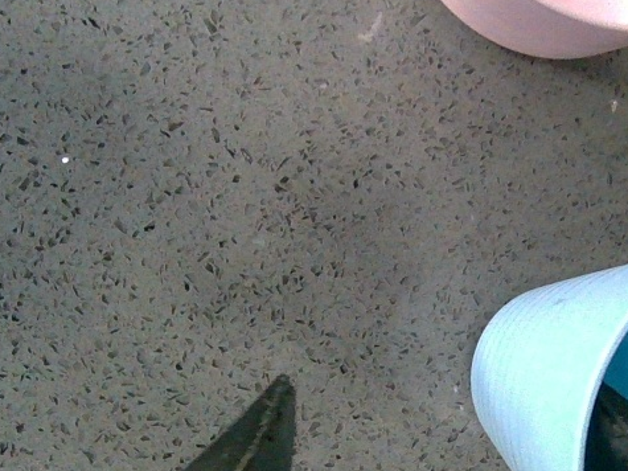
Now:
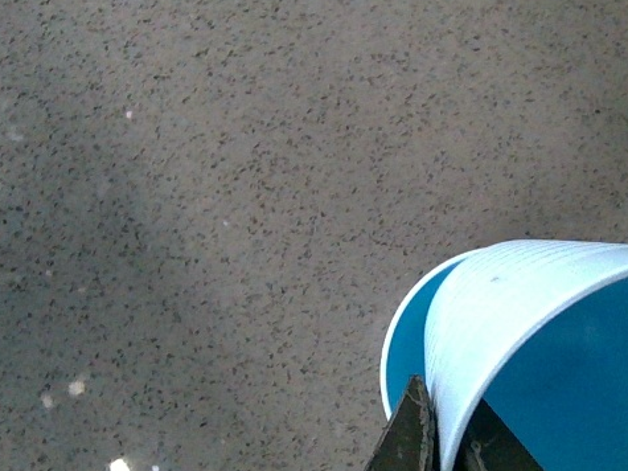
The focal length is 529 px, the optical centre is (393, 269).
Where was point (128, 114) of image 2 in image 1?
out of view
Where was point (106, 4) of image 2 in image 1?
out of view
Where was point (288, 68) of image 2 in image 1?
out of view
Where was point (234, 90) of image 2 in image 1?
out of view
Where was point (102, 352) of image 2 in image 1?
out of view
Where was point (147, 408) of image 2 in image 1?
out of view
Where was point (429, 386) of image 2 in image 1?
moved
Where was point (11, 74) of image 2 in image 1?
out of view
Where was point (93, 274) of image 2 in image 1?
out of view
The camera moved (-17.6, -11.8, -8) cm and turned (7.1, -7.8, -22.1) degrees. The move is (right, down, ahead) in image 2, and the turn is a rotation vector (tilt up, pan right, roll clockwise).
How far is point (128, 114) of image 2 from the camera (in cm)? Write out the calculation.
Match in image 1: out of view, so can't triangulate
Depth ≈ 23.5 cm
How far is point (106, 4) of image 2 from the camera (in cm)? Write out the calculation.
Match in image 1: out of view, so can't triangulate
Depth ≈ 23.9 cm
